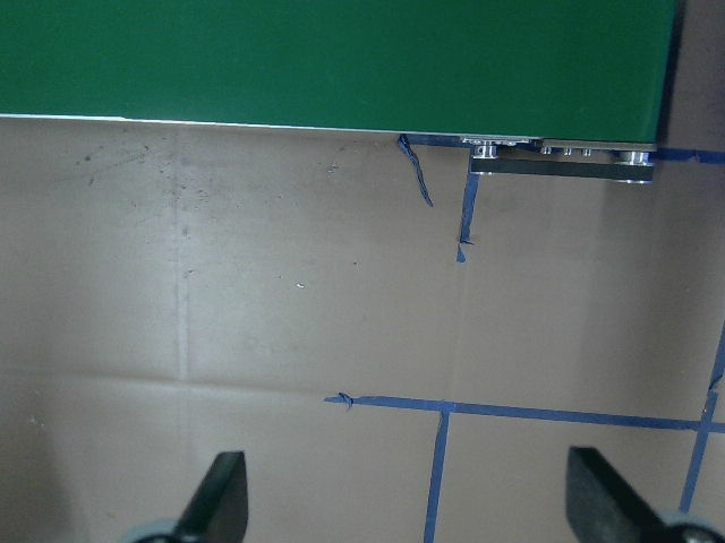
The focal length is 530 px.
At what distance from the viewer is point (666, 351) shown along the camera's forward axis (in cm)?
46.6

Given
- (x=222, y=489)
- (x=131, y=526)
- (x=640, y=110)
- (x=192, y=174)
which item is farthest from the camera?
(x=131, y=526)

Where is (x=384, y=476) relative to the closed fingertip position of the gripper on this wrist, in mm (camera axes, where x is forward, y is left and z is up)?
(347, -7, -140)

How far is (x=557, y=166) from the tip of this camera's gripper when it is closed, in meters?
0.28

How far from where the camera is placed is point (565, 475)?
49.7 centimetres

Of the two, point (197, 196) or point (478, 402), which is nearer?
point (197, 196)

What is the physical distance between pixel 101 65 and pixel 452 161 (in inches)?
10.71

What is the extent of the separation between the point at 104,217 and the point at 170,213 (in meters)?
0.06

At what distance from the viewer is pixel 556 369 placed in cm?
47.4

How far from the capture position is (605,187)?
0.44m

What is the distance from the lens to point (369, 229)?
1.492 feet

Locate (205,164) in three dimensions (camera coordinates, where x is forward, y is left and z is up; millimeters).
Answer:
(449, 136, 91)

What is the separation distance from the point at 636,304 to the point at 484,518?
0.25 metres

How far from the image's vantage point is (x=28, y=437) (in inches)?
20.34

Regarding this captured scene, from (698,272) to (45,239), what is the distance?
572mm

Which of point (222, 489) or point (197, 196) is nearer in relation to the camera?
point (222, 489)

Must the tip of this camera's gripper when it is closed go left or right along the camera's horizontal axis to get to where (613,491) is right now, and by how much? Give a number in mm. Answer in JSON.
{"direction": "right", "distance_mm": 45}

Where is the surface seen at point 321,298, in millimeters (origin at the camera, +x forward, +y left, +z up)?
(471, 39, -24)

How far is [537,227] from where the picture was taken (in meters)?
0.45

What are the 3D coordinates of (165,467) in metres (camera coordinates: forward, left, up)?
(0.517, 0.195, -0.193)

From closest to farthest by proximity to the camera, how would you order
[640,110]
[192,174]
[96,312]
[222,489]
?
[222,489]
[640,110]
[192,174]
[96,312]

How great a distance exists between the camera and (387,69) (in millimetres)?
358

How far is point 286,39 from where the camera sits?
357mm

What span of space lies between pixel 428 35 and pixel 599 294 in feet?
0.86

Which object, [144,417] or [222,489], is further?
[144,417]

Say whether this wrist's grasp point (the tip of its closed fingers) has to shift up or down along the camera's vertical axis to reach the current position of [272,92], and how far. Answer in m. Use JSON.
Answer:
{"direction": "up", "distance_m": 0.182}

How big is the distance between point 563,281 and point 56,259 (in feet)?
1.48
